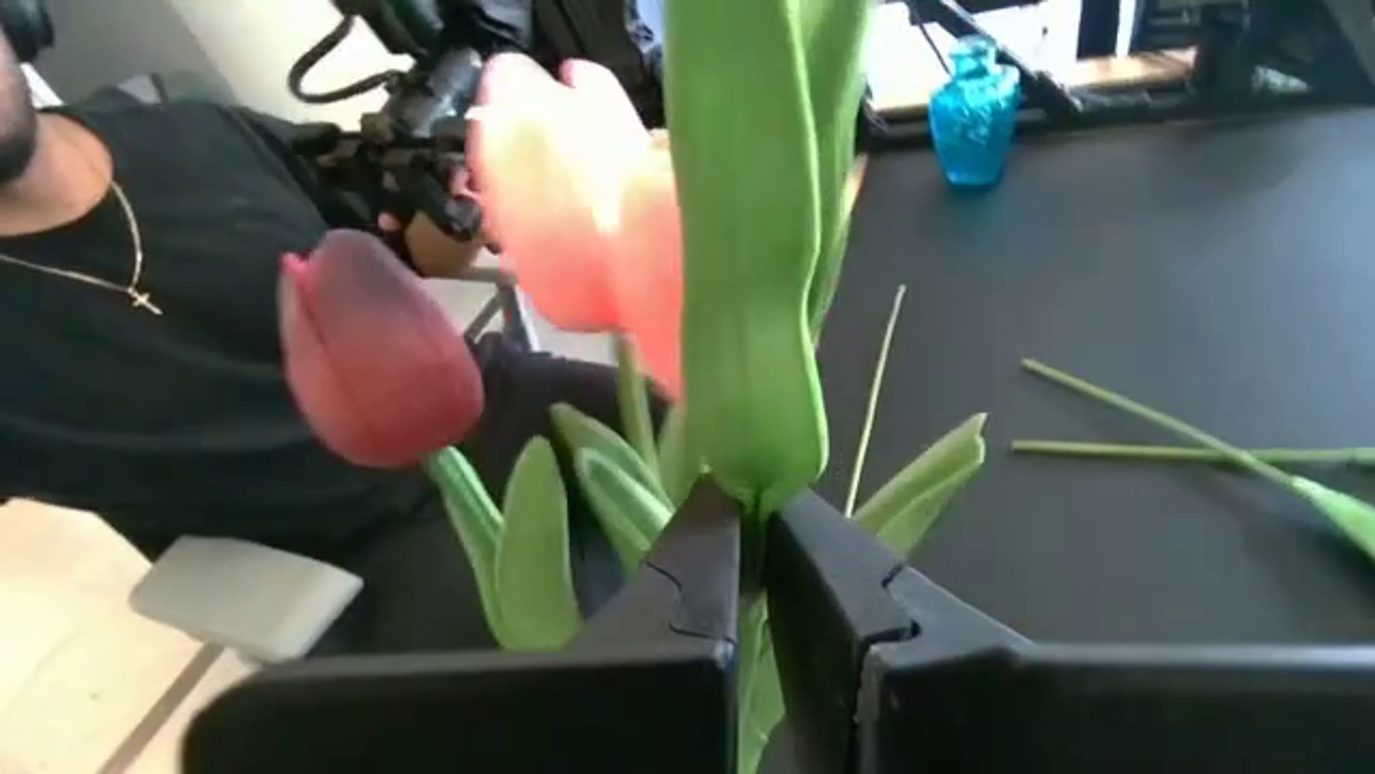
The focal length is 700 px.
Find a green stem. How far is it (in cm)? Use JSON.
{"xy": [1120, 452], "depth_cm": 43.0}
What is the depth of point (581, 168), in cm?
11.4
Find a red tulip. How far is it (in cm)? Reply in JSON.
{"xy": [383, 377], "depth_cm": 12.7}
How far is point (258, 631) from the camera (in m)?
0.636
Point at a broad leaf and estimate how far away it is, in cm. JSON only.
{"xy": [527, 555], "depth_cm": 12.5}
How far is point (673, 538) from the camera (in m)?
0.081
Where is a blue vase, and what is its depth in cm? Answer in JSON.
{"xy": [972, 110], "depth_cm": 64.5}
